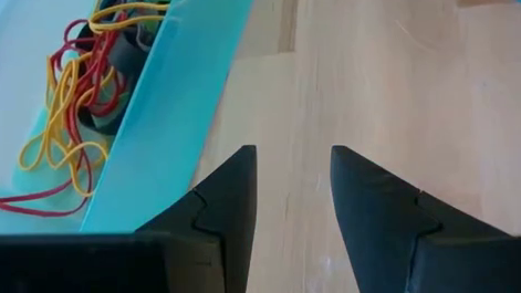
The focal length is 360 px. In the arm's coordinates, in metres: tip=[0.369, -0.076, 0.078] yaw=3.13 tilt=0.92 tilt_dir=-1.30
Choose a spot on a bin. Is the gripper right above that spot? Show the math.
Bin: pixel (186, 73)
Spot straight below the gripper: (337, 209)
Gap right in the picture ~ -0.064 m
Gap up in the picture ~ 0.066 m
Picture right, in the arm's axes = (cos(yaw), sin(yaw)) = (cos(3.13), sin(3.13)) = (-1.000, 0.012)
Picture up, in the arm's axes = (-sin(yaw), cos(yaw)) = (-0.012, -1.000)
Move = gap right * picture right + gap up * picture up = -0.064 * (-1.000, 0.012) + 0.066 * (-0.012, -1.000) = (0.063, -0.067) m
Target = tip + move = (0.369, -0.076) + (0.063, -0.067) = (0.432, -0.143) m
Length of the move = sqrt(0.063**2 + (-0.067)**2) = 0.092 m
Lined up (within 0.02 m)? 0.092 >= 0.02, so no
